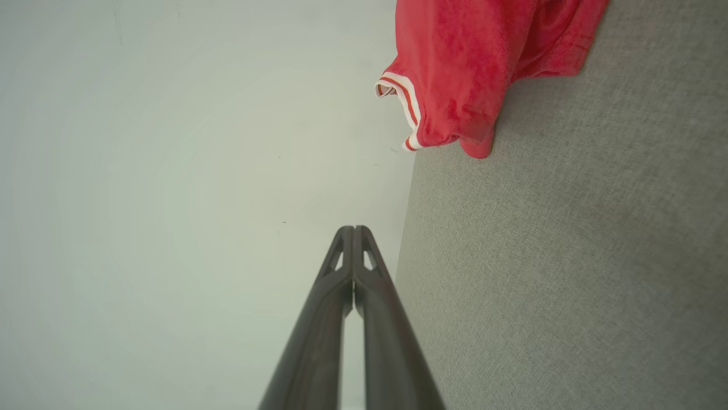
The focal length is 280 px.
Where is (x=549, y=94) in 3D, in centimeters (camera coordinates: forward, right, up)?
(15.0, 10.3, 6.0)

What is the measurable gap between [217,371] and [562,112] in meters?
0.86

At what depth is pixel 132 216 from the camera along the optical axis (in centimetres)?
54.0

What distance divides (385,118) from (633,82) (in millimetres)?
442

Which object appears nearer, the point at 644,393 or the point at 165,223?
the point at 644,393

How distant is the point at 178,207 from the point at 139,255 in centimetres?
14.4

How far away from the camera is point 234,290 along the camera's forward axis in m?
0.62

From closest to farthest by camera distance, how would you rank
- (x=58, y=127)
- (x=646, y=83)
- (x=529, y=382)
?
(x=646, y=83) → (x=529, y=382) → (x=58, y=127)

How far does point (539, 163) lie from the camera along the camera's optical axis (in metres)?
0.16

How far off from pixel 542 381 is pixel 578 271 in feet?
0.25

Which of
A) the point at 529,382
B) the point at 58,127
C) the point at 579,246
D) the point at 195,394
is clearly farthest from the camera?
the point at 195,394

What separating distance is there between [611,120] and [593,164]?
20mm

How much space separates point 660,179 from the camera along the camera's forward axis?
0.329 ft

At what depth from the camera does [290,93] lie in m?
0.50

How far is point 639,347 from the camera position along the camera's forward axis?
0.11 m

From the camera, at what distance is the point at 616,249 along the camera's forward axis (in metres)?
0.12

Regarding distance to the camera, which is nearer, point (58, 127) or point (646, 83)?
point (646, 83)

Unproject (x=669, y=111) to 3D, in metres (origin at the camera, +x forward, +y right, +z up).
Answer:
(0.096, 0.113, 0.034)

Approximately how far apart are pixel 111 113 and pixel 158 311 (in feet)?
1.40

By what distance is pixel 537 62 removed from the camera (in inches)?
5.17

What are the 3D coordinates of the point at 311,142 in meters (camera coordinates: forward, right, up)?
(0.531, -0.096, 0.118)

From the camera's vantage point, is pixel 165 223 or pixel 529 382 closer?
pixel 529 382

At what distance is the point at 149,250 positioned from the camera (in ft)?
1.86
